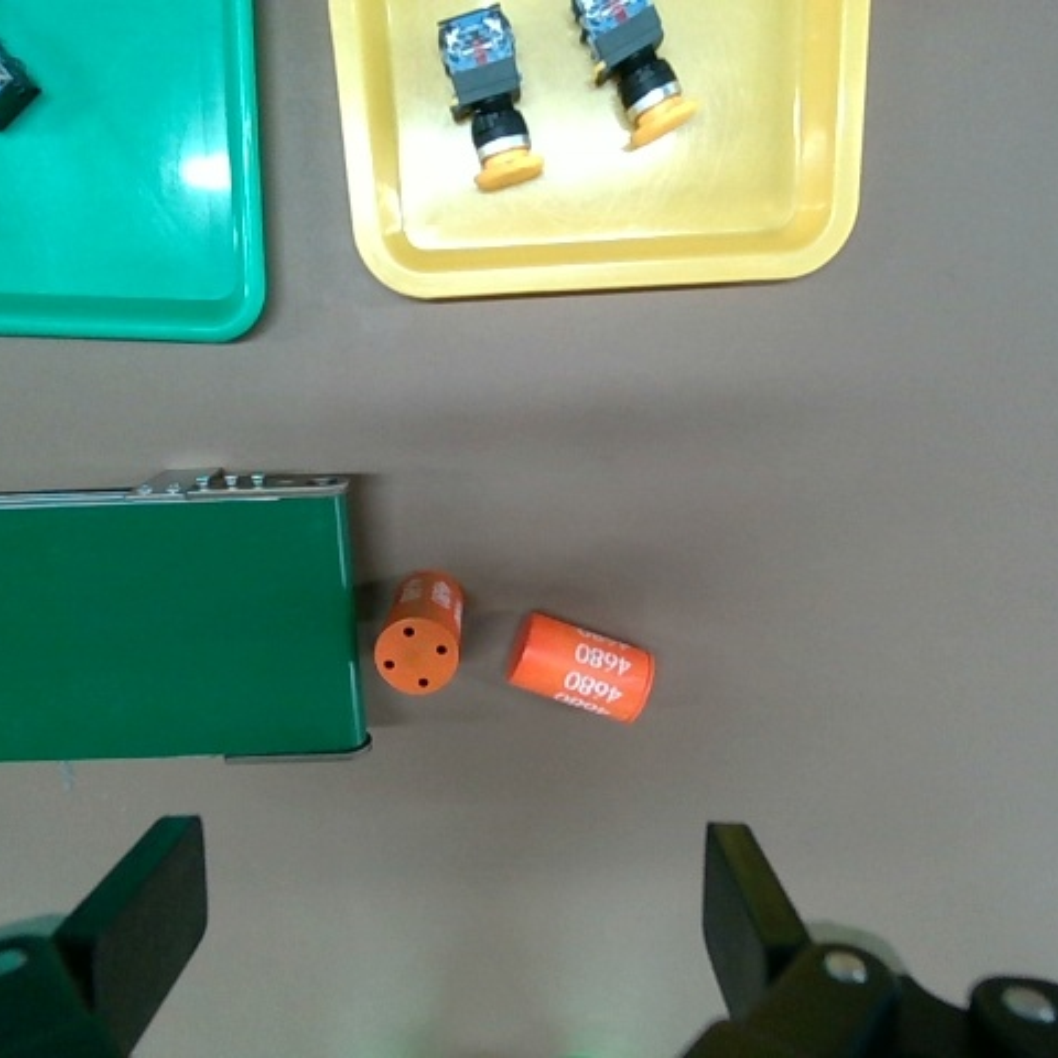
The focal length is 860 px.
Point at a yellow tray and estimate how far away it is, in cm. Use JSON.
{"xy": [602, 250], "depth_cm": 46.5}
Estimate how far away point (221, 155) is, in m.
0.46
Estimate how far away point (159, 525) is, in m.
0.44
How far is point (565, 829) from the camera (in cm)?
58.2
